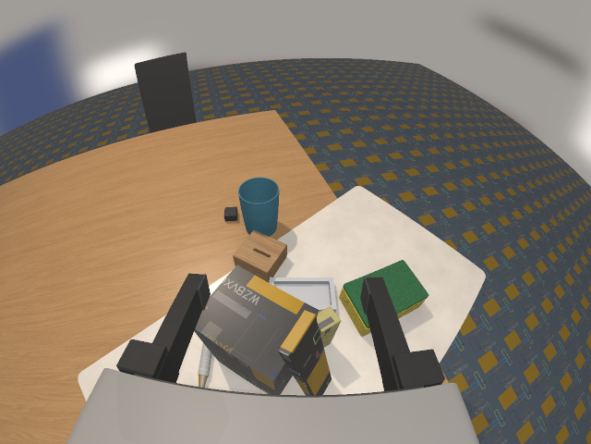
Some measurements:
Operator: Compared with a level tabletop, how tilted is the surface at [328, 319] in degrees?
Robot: 0
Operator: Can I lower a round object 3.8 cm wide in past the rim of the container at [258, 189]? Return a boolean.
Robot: true
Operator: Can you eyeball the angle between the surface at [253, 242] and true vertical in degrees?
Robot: 90
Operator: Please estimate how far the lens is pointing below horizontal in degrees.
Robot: 47
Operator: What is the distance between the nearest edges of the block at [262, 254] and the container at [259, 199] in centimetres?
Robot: 0.9
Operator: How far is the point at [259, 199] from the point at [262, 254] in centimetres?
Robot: 11.5
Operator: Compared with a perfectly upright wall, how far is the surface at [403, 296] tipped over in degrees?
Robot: 90
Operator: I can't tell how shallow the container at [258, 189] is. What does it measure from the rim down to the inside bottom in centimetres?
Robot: 8.5
